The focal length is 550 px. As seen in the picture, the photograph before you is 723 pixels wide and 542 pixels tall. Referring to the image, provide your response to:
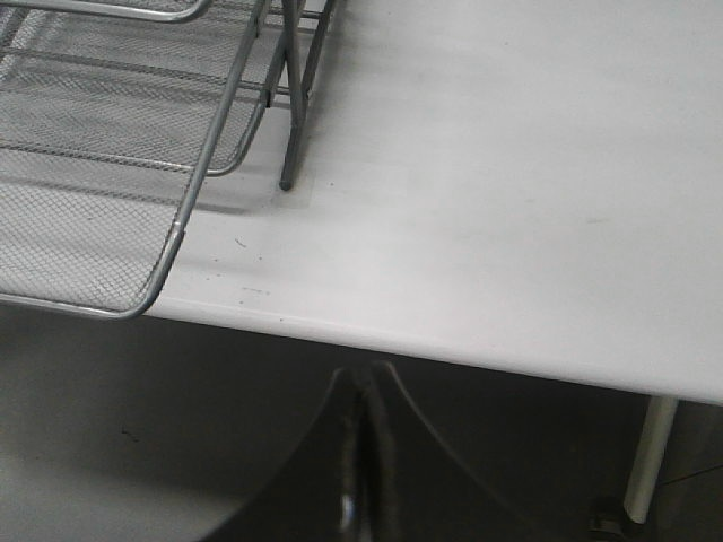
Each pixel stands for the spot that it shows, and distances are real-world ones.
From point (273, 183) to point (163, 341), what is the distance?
33.57 inches

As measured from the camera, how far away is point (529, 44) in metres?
0.526

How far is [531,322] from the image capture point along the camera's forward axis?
389 mm

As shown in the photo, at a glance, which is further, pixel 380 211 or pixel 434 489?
pixel 380 211

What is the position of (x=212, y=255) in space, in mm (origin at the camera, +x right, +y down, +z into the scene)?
(-108, -2, 415)

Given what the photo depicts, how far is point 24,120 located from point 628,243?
19.58 inches

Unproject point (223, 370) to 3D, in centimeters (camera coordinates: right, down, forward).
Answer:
(-28.0, 23.5, 115.8)

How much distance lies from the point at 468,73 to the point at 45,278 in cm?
38.7

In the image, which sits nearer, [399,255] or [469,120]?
[399,255]

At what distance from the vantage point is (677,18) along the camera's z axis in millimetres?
542

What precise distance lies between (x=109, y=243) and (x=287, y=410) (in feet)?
2.519

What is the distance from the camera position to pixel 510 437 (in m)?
1.007

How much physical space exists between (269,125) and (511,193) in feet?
0.689

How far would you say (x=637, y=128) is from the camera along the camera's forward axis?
0.475 metres

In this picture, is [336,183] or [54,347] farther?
[54,347]

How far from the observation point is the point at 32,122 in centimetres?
47.1

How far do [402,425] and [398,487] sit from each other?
0.054 feet

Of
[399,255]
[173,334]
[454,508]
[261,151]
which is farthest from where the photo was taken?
[173,334]

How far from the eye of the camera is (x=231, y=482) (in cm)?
105.8

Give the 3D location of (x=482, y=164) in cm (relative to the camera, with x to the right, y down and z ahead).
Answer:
(10.3, -7.7, 45.7)

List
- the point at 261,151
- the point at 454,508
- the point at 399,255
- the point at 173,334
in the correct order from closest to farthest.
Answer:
1. the point at 454,508
2. the point at 399,255
3. the point at 261,151
4. the point at 173,334

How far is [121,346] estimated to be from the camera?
1192 millimetres

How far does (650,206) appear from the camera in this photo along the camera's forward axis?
43.6 cm
